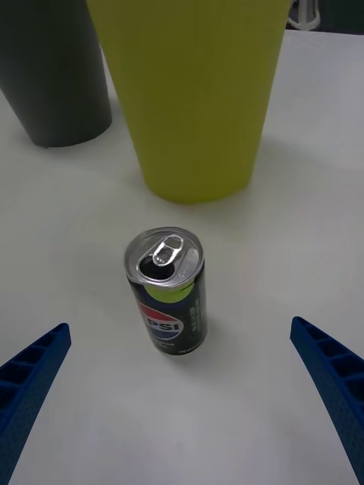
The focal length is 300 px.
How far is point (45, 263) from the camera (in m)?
0.330
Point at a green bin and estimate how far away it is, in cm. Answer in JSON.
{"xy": [197, 98], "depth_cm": 26.9}
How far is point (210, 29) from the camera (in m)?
0.224
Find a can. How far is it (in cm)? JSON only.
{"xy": [166, 292], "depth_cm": 18.1}
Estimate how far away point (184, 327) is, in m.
0.216
